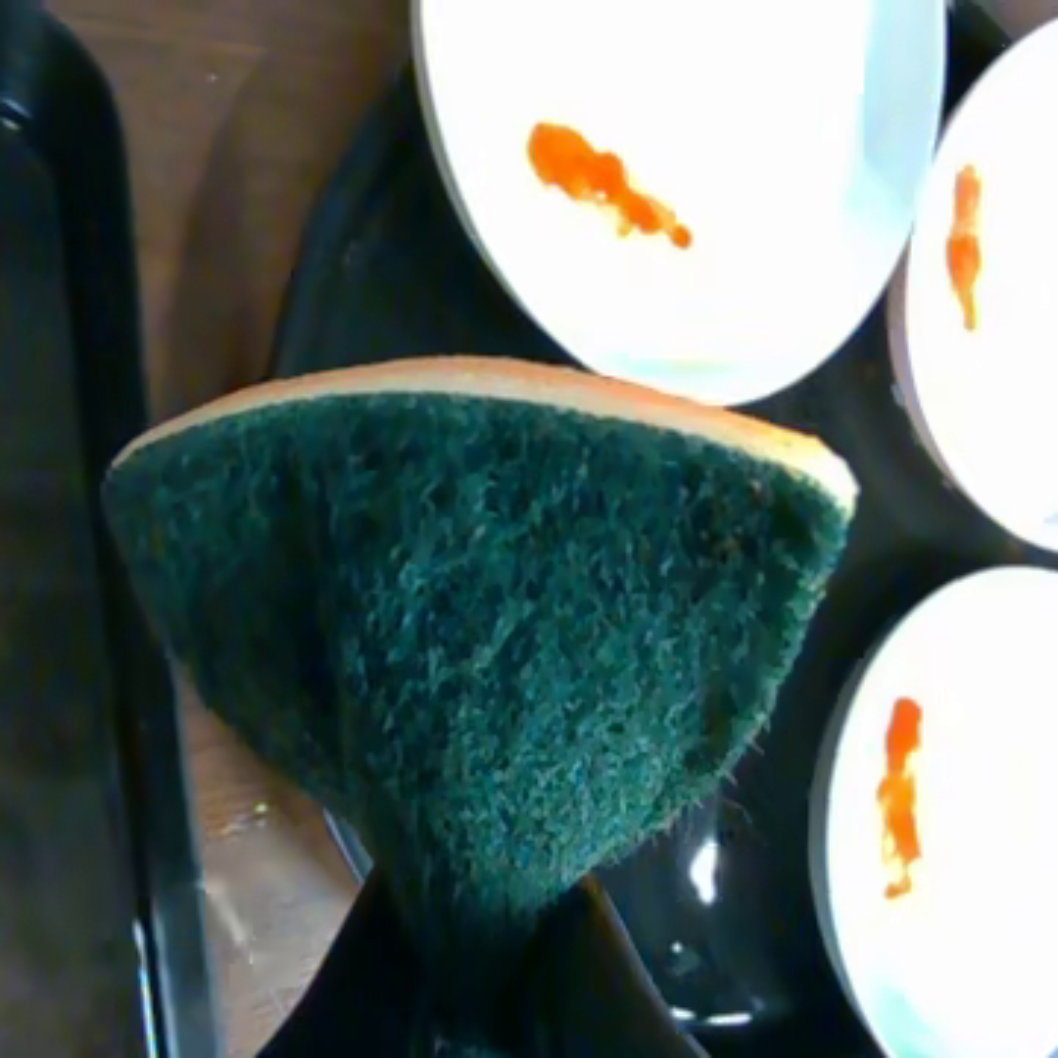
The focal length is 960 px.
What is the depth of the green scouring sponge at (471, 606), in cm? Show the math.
Real size ≈ 4.5 cm
Opposite edges: (269, 761), (727, 411)
Size in the image = √((727 - 269)² + (761 - 411)²) = 576 px
Depth = focal length × real size / size in the image = 960 × 4.5 / 576 = 7.5 cm
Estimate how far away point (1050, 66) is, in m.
0.320
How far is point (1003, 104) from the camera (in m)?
0.318
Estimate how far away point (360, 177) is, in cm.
22.2
